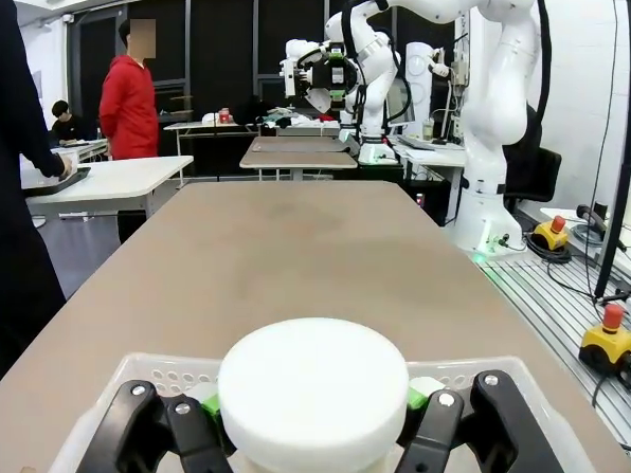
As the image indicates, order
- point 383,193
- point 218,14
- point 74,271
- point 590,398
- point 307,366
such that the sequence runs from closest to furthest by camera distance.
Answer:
point 307,366 < point 590,398 < point 383,193 < point 74,271 < point 218,14

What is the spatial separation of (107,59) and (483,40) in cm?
469.4

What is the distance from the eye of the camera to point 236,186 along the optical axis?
1007mm

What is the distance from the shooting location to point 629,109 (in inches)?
19.86

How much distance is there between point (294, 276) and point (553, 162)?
8.141 feet

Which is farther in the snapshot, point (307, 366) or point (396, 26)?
point (396, 26)

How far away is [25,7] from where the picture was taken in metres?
2.956

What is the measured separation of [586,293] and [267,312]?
29.36 inches

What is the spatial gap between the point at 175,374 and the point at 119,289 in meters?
0.290

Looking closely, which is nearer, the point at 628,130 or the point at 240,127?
the point at 628,130

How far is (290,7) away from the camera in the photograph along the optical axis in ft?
13.324

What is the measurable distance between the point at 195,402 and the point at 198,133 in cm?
441.0

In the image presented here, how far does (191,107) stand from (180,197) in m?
3.883

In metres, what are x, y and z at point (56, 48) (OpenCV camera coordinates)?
(-3.339, -2.467, 3.718)

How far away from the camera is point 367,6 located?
758 mm

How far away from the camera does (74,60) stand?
3.960 meters

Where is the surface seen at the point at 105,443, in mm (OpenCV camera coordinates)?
(-56, 55, 80)

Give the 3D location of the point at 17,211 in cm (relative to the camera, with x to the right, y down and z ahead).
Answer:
(-73.8, -6.8, 74.5)

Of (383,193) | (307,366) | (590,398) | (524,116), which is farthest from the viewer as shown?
(383,193)

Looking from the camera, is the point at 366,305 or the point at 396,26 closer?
the point at 366,305

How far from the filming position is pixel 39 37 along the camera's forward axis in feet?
11.728

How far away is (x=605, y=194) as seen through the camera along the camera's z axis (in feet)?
7.786

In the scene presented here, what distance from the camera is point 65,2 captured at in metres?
3.240
